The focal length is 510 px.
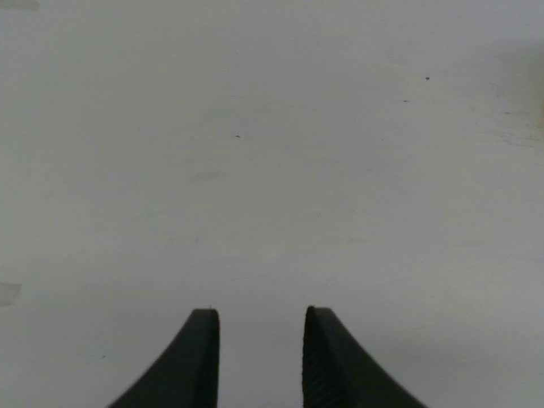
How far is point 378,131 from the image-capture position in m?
0.386

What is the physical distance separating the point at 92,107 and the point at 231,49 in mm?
146

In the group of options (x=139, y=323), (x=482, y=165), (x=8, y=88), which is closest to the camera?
(x=139, y=323)

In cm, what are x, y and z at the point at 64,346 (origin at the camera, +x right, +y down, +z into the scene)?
(-9.8, 6.7, 23.7)

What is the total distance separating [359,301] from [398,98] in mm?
213

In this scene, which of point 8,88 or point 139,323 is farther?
point 8,88

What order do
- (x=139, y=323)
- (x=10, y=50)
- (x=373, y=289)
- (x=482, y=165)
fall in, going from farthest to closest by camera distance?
(x=10, y=50), (x=482, y=165), (x=373, y=289), (x=139, y=323)

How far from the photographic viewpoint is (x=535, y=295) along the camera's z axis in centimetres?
28.0

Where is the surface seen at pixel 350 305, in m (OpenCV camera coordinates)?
(0.040, 0.052, 0.266)

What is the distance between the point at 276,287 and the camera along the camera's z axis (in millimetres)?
271

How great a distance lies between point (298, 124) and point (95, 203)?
0.161 m

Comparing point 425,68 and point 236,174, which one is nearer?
point 236,174

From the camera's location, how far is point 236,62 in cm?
45.1

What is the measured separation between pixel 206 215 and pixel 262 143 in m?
0.083

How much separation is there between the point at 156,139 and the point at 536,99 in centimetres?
31.1

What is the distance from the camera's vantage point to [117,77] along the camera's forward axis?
0.421 m

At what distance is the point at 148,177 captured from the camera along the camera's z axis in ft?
1.083

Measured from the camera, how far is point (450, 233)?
1.021 feet

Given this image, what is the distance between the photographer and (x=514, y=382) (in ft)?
0.789

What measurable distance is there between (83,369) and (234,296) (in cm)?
8.0

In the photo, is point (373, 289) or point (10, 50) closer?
point (373, 289)

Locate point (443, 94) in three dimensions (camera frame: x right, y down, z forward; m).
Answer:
(0.140, -0.089, 0.431)

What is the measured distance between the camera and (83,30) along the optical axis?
1.575 ft
